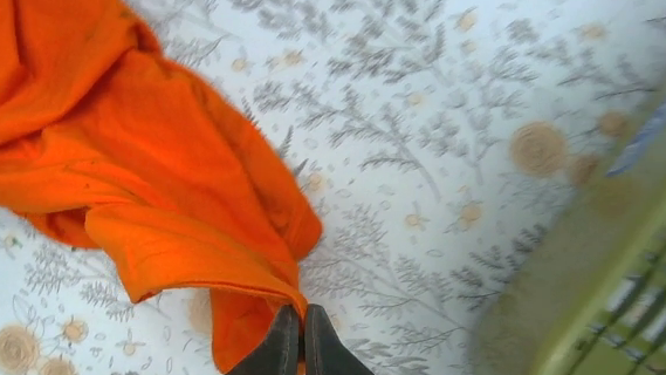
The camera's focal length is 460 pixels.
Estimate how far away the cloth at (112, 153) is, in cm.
34.9
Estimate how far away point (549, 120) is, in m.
0.33
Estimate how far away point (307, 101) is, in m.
0.35
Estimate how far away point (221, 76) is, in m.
0.35
